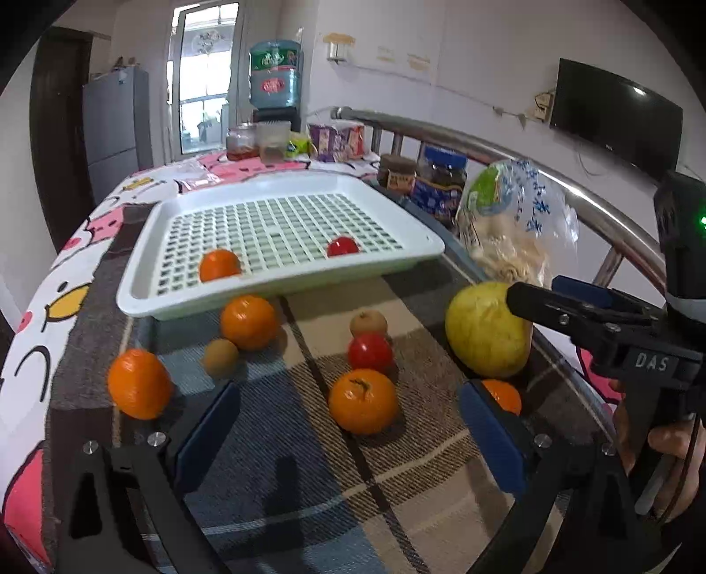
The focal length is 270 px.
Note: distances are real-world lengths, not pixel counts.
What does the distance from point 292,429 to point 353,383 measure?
1.86 inches

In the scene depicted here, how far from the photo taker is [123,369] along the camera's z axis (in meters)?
0.11

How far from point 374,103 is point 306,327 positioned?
1.32 m

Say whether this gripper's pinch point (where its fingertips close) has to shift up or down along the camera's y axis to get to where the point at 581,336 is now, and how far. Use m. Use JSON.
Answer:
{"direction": "up", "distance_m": 0.021}

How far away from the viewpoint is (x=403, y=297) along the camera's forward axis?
0.815ft

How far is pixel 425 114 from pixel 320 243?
4.524 ft

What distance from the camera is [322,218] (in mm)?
334

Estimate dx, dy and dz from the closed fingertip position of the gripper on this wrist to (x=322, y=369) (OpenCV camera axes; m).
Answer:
(-0.018, 0.010, 0.050)

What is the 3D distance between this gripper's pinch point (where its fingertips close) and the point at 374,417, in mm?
29

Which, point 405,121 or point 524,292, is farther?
point 405,121

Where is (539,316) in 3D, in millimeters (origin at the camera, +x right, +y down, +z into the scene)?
(94, 6, 110)

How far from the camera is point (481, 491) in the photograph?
12.0 centimetres

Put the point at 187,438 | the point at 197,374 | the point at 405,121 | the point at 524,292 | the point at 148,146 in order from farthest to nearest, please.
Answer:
the point at 148,146
the point at 405,121
the point at 197,374
the point at 524,292
the point at 187,438

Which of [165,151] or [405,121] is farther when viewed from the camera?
[165,151]

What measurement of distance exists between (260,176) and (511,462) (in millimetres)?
595

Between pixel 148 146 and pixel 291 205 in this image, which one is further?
pixel 148 146

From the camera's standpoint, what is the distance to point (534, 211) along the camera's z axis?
238 mm

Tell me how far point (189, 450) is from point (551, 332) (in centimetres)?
32.5

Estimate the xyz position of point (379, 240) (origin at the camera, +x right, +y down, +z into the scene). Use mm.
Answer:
(35, -72, 303)

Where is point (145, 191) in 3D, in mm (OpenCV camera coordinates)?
(-454, -251, 442)

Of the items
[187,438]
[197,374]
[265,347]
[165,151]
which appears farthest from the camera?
[165,151]

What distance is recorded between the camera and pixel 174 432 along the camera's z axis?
0.07m

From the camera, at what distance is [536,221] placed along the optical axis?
242mm

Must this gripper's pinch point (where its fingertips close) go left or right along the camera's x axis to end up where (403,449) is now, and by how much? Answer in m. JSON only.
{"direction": "right", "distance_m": 0.033}

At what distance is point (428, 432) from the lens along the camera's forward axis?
0.15 metres

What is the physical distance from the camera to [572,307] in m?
0.10

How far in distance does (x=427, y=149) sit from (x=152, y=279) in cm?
37.6
